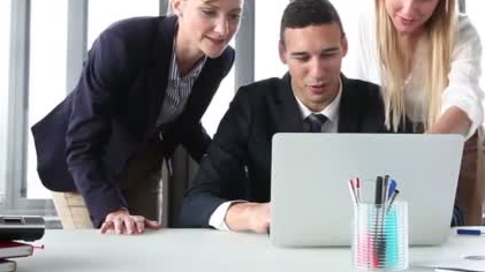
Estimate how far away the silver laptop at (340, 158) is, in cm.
100.1
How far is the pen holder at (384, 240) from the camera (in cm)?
87.5
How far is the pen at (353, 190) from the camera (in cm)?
93.5
